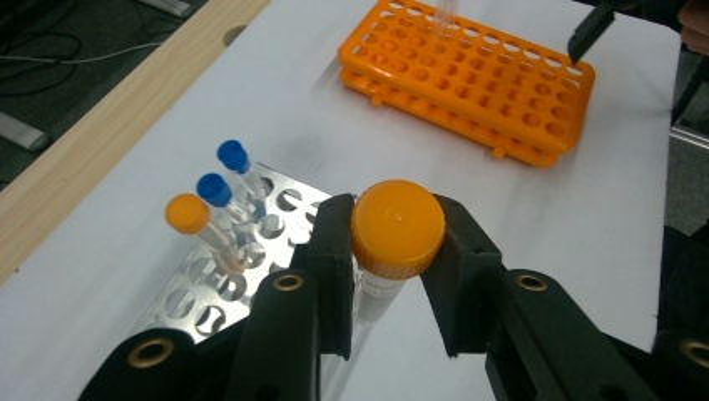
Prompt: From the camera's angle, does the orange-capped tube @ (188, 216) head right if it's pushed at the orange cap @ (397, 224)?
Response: Yes.

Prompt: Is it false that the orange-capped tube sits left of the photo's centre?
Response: No.

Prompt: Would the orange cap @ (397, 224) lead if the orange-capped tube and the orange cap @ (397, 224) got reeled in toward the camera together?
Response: Yes.

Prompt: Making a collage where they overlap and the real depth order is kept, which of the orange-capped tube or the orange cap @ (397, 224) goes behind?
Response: The orange-capped tube.

